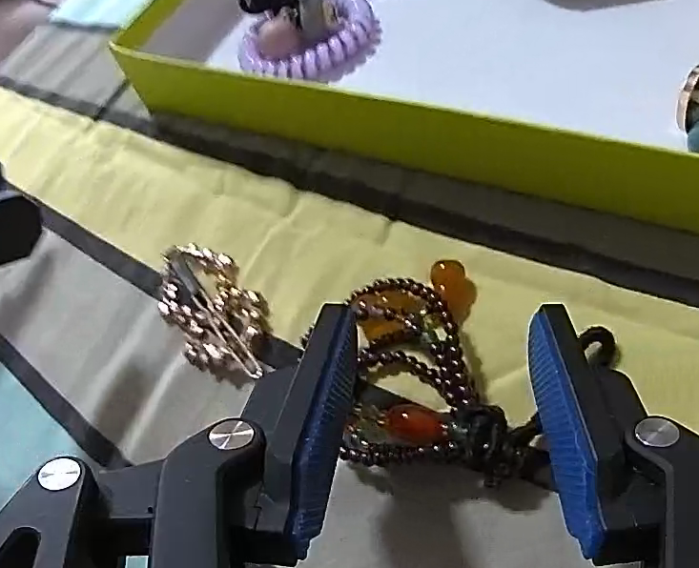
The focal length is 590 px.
Q1. What's the depth to the surface at [610, 433] (cm)? No need to be exact.
A1. 8 cm

Q2. How far is the surface at [200, 259] from me, looking through this camera (cm)? No need to be exact.
A2. 17 cm

Q3. How far back from the lens is the surface at [229, 403] (cm)? No need to be exact.
A3. 15 cm

Q4. How far is the surface at [229, 403] located from the surface at [580, 110] (cm)? No need to be exact.
A4. 13 cm

Q5. How far apart, point to point, are the surface at [200, 259] and the surface at [186, 497] (cm)? No need to be exact.
A5. 11 cm

Q6. distance from the surface at [610, 433] to the surface at [107, 143] (cm)? No need to be exact.
A6. 21 cm

Q7. Determine whether the surface at [580, 110] or the surface at [186, 497] is closer to the camera.
A7. The surface at [186, 497]

